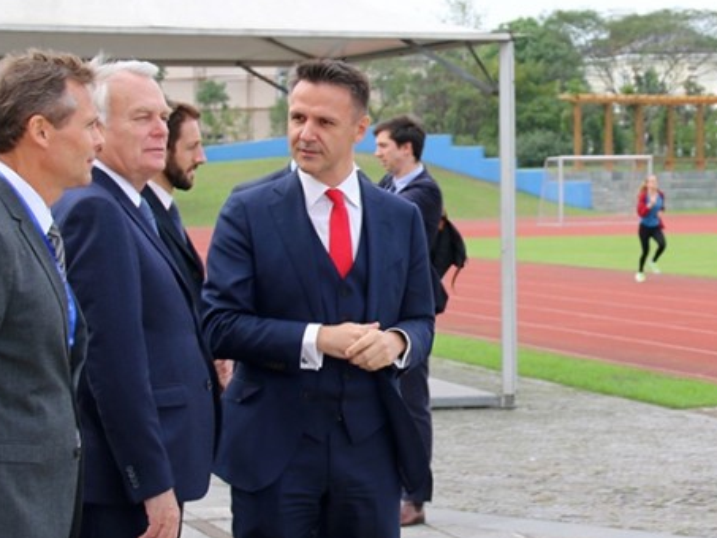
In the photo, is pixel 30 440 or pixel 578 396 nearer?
pixel 30 440

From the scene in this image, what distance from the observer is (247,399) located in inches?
190

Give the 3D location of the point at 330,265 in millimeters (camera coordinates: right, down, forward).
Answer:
(-78, -11, 4832)

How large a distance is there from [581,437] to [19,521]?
8578 millimetres

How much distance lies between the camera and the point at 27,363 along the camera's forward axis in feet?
11.8

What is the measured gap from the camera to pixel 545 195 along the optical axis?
210 feet

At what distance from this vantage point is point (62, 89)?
12.3ft

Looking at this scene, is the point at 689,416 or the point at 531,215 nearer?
the point at 689,416

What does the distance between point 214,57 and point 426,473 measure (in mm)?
10996

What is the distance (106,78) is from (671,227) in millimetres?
49171

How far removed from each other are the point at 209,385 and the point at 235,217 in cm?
55

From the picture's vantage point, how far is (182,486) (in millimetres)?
4448

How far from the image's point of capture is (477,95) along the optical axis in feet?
249

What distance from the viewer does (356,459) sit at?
473 centimetres

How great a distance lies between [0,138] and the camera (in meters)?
3.76

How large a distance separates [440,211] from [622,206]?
53479mm

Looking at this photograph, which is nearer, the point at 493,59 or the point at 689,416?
the point at 689,416

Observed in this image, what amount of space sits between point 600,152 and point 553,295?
50.6 metres

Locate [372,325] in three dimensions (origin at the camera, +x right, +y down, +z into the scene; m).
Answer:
(0.04, 0.15, 4.67)

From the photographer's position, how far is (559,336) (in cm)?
2024

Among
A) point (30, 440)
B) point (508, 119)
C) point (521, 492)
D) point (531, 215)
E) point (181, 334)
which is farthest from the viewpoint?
point (531, 215)

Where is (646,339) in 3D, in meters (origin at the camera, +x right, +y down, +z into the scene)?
(3.20, 0.78, 19.56)

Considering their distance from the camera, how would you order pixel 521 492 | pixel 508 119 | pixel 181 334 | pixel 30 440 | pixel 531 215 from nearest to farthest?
1. pixel 30 440
2. pixel 181 334
3. pixel 521 492
4. pixel 508 119
5. pixel 531 215
